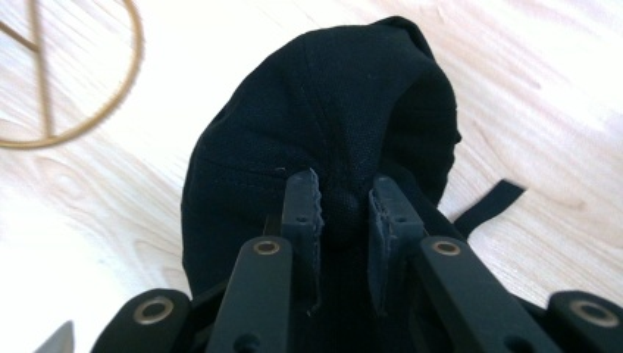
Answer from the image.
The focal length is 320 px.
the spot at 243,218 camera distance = 0.125 metres
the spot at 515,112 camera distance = 0.242 metres
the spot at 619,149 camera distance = 0.237 metres
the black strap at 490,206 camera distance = 0.227 metres
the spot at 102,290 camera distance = 0.218 metres
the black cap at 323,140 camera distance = 0.112 metres
